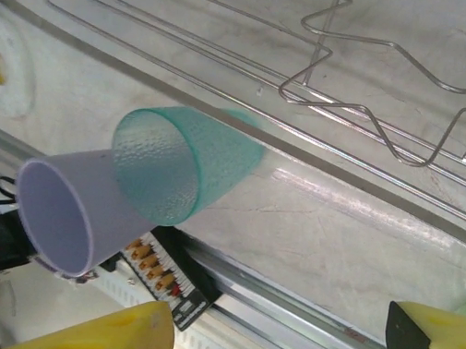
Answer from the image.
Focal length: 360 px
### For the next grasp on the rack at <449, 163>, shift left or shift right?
right

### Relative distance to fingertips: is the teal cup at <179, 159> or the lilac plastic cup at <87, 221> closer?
the teal cup

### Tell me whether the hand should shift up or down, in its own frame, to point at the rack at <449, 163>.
down

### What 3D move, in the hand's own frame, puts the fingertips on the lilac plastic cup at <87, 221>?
left 119 mm, down 48 mm and forward 123 mm

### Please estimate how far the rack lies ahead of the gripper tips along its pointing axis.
150 mm

